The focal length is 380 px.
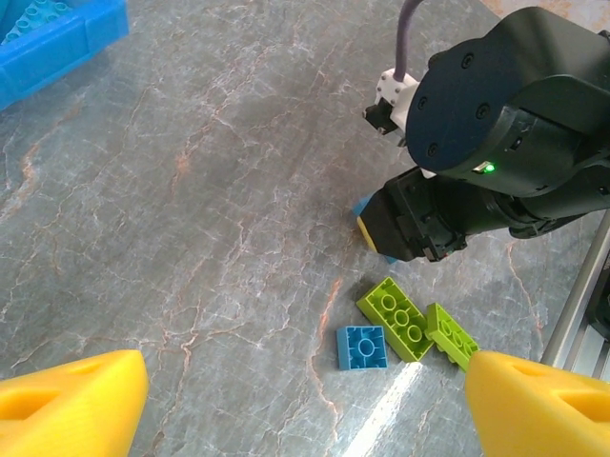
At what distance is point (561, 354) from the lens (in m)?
0.356

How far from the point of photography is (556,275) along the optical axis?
40.2 centimetres

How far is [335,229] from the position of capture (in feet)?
1.125

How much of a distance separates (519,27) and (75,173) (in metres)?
0.303

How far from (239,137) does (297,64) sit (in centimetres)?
12.6

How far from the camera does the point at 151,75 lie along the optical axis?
0.350m

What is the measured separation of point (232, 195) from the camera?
32.6 cm

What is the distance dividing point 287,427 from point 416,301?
15.6cm

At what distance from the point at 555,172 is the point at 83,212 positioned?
0.991 ft

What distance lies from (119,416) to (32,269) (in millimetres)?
229

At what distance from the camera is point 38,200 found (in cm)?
27.7

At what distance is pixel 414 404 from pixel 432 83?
24.6cm

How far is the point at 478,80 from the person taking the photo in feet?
0.488

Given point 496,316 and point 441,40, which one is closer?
point 496,316

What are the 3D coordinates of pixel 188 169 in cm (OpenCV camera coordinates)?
(-9.7, -5.1, 32.3)

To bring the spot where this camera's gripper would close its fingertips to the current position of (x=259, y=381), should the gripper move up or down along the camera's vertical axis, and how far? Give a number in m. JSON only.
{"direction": "down", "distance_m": 0.076}

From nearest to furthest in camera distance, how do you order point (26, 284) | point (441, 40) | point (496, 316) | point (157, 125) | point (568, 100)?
point (568, 100)
point (26, 284)
point (157, 125)
point (496, 316)
point (441, 40)

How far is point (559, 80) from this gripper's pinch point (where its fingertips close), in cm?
12.7

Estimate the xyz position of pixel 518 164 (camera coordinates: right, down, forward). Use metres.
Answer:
(0.091, -0.027, 0.156)

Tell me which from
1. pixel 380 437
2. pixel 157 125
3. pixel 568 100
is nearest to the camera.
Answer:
pixel 568 100

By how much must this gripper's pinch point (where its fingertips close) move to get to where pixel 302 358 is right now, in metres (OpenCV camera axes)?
(0.001, 0.065, 0.195)

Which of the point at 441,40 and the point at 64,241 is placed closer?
the point at 64,241

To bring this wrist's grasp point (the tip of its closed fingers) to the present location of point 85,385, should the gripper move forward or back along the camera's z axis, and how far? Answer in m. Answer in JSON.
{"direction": "back", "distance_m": 0.023}

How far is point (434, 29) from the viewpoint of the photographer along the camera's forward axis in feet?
1.701

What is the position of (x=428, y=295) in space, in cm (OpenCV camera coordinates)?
(11.8, 6.1, 34.5)

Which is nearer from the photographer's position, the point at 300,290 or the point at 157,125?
the point at 300,290

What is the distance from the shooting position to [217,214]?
315 mm
